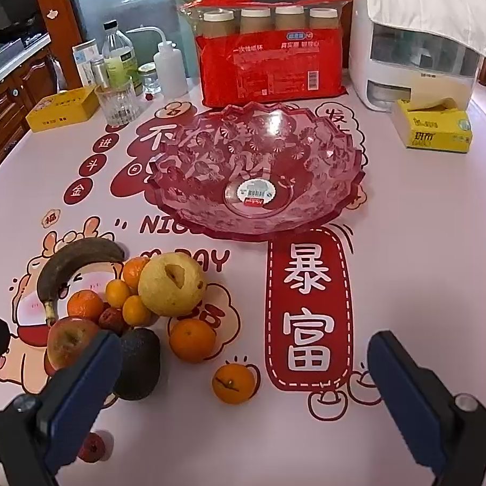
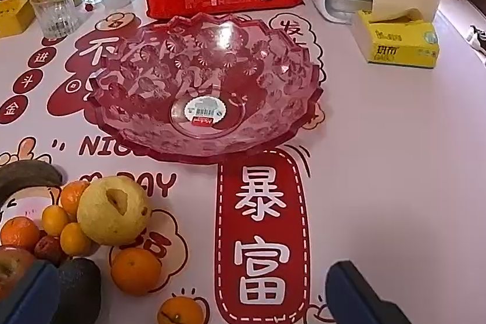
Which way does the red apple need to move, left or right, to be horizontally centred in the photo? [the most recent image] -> Right.
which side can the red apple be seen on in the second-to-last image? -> Left.
